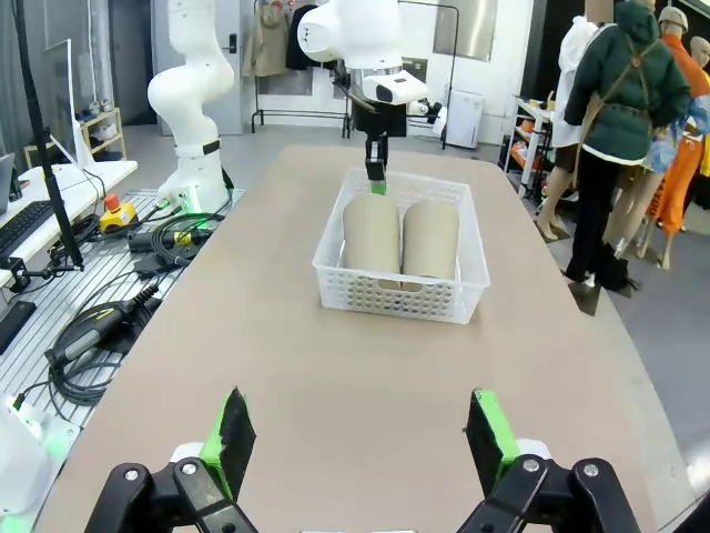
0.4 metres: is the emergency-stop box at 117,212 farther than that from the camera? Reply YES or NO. YES
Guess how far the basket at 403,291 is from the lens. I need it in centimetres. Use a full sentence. The distance from the camera to the basket at 403,291 is 47.4 centimetres.
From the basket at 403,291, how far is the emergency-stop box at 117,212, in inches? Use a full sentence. Measured in 3D, the distance from the basket at 403,291 to the emergency-stop box at 117,212 is 30.8 inches.
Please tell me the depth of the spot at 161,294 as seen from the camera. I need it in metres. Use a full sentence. The z-distance from the camera to the spot at 161,294 is 0.725 metres.
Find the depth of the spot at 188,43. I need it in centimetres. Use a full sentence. The estimated depth of the spot at 188,43 from the camera is 72.4 centimetres.
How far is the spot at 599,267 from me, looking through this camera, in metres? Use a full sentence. Looking through the camera, the spot at 599,267 is about 2.074 metres away.
